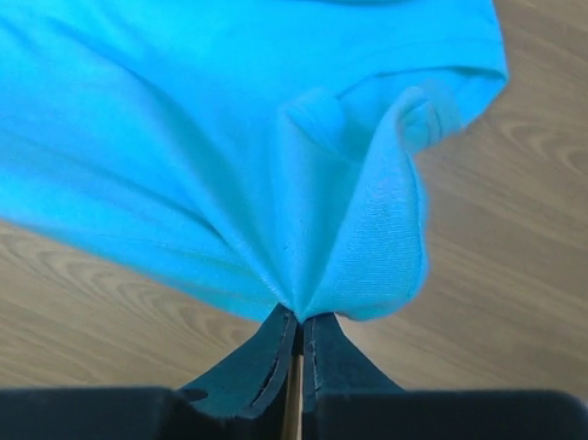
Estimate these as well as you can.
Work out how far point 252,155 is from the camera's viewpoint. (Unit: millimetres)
320mm
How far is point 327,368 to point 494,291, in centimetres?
29.1cm
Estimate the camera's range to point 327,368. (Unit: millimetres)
85mm
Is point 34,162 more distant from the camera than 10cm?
Yes
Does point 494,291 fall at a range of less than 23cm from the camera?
No
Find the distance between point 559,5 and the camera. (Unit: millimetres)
313mm
